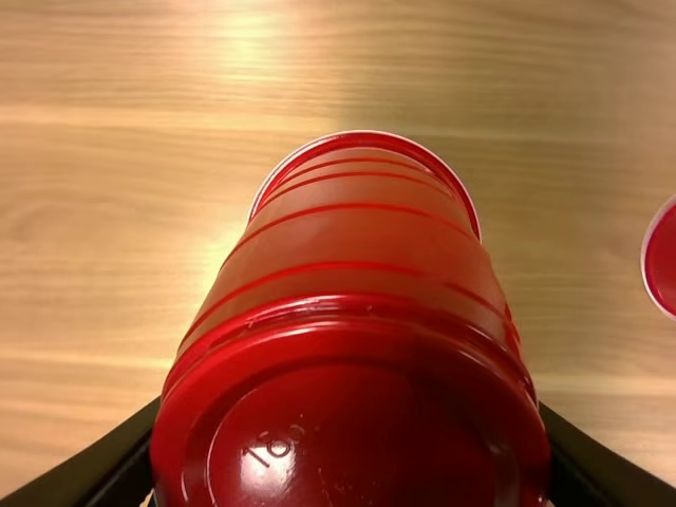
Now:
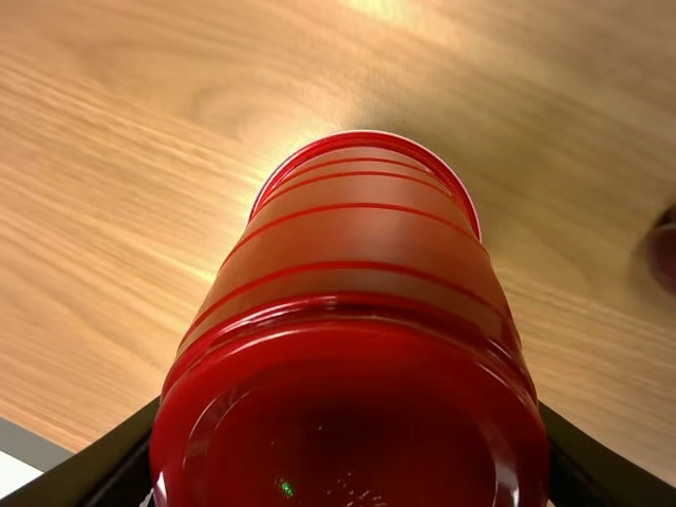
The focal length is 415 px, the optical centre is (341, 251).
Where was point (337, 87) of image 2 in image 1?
[83, 179]
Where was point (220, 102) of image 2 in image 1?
[6, 219]
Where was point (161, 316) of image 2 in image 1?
[21, 405]
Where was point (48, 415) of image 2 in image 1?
out of view
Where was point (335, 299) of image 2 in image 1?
moved
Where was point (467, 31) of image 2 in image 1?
[150, 113]
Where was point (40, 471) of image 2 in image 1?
out of view
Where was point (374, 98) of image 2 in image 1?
[111, 177]
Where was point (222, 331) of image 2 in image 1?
on the gripper
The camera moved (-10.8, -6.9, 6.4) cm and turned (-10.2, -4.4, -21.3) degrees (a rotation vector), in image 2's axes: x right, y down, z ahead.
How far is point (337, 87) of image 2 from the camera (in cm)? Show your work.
Match in image 1: (83, 179)
Lens distortion: small
With the camera's turn undone = (83, 179) rotated by (10.2, 4.4, 21.3) degrees = (167, 18)
Parallax in x = 167 - 337 = -170 px
Pixels from centre = 167 - 341 = -174 px
Depth = (focal length × move right - pixels from centre × move ahead) / parallax = (415 × (-10.8) - (-174) × 6.4) / (-170) = (-4482 - (-1113.6)) / (-170) = -3368.4 / (-170) = 19.8 cm
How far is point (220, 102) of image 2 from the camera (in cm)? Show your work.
Match in image 1: (6, 219)
Lens distortion: small
With the camera's turn undone = (6, 219) rotated by (10.2, 4.4, 21.3) degrees = (86, 33)
Parallax in x = 86 - 220 = -134 px
Pixels from centre = 86 - 341 = -255 px
Depth = (focal length × move right - pixels from centre × move ahead) / parallax = (415 × (-10.8) - (-255) × 6.4) / (-134) = (-4482 - (-1632)) / (-134) = -2850 / (-134) = 21.3 cm
